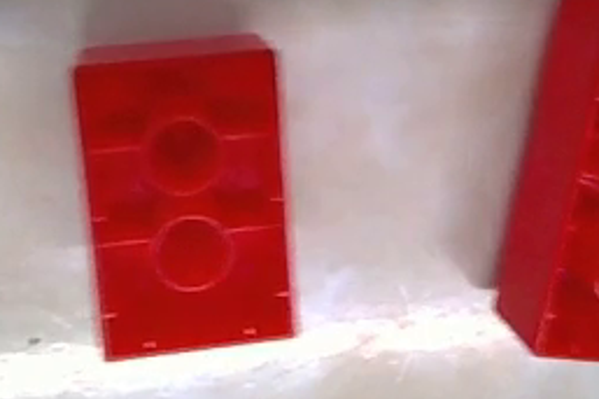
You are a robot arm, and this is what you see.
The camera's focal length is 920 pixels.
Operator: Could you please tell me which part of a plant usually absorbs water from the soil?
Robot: The roots
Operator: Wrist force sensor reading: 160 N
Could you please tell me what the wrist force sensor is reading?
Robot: 160 N
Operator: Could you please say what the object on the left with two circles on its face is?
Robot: It looks like a plastic toy building brick, with its hollow underside showing.
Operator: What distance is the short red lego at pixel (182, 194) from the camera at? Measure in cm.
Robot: 14.3 cm.
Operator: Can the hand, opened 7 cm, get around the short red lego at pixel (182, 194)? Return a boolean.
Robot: True
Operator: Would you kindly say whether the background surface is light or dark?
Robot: The background surface is light, in a whitish or pale grey tone.
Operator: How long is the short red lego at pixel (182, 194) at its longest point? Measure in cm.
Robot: 4.9 cm.
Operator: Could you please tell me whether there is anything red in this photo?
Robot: Yes, there are red objects in the photo.
